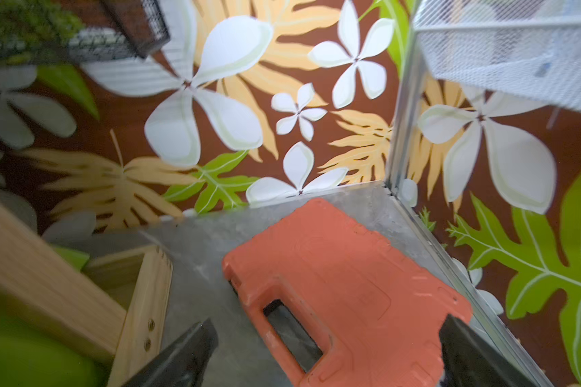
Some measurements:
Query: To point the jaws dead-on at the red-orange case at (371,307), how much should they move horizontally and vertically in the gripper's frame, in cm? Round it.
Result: 5 cm right, 12 cm down
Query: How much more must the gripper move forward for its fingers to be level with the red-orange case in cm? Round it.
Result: 12 cm
